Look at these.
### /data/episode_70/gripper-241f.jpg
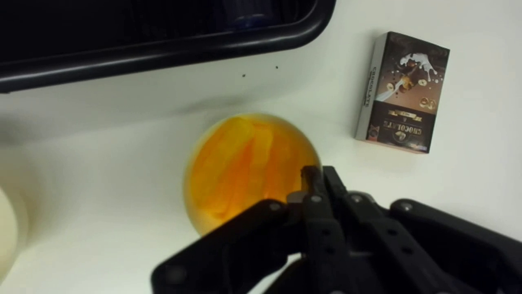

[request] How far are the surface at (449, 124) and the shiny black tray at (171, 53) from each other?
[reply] 214 mm
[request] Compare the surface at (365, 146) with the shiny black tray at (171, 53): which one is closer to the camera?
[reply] the shiny black tray at (171, 53)
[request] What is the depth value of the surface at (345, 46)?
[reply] 217 mm
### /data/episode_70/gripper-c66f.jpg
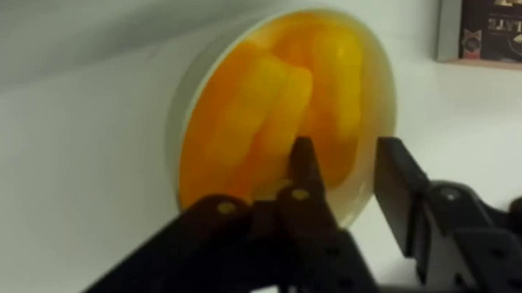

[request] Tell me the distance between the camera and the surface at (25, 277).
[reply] 186 mm
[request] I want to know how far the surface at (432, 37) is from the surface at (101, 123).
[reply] 131 mm
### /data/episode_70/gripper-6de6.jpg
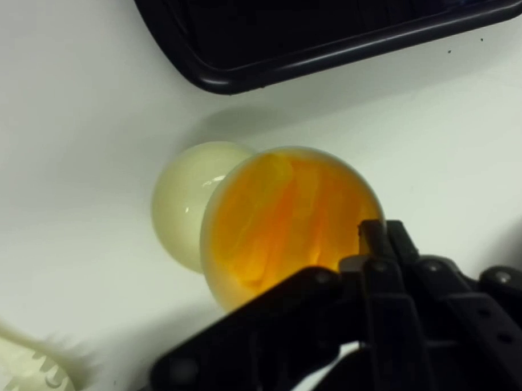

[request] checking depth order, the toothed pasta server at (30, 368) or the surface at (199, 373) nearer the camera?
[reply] the surface at (199, 373)
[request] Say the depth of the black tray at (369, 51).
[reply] 244 mm
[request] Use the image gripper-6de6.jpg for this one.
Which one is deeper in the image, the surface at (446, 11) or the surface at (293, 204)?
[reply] the surface at (446, 11)
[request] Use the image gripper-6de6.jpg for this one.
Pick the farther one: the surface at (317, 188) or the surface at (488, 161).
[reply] the surface at (488, 161)
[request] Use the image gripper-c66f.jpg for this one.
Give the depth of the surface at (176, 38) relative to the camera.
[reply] 186 mm
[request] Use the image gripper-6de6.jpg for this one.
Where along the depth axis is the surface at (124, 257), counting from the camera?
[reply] 300 mm
